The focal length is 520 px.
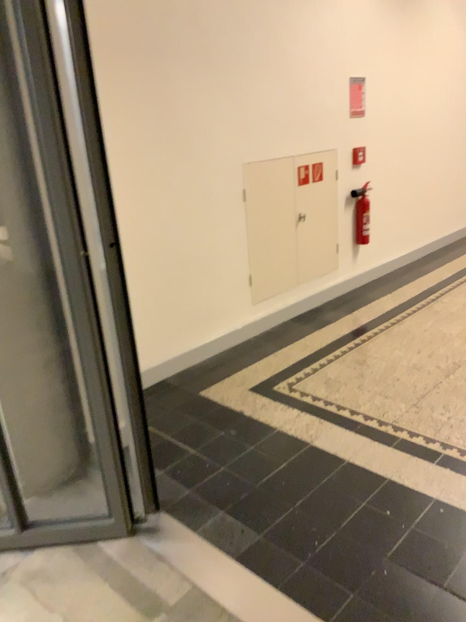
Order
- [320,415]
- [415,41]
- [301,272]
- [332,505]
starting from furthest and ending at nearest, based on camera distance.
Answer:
[415,41], [301,272], [320,415], [332,505]

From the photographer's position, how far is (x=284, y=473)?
227 centimetres

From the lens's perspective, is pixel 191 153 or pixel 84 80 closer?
pixel 84 80

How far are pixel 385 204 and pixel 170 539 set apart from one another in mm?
3851

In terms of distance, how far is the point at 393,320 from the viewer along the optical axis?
153 inches

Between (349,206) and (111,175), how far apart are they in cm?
239

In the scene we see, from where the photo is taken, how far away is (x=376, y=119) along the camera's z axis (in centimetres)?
457

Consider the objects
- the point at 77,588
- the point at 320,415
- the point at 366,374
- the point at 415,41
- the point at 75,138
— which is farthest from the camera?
the point at 415,41

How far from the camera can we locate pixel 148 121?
290 cm

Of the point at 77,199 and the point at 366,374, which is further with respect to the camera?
the point at 366,374

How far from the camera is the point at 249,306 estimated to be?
381cm

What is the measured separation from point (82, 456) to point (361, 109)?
3573 millimetres

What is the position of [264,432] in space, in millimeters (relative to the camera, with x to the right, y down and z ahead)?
(163, 639, 2600)

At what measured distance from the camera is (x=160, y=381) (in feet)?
10.5

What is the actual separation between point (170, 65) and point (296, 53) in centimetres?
117

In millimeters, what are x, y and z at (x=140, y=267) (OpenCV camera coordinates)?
(-526, -213, 3012)

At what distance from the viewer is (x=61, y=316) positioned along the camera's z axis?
5.85 feet

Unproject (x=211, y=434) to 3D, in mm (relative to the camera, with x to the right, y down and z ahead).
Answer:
(-104, 654, 2613)

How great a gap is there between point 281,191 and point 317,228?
58cm

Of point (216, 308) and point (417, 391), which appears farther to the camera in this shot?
point (216, 308)

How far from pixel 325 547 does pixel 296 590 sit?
0.21 m

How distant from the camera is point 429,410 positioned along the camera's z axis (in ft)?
8.63

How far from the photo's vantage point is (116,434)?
6.37 ft
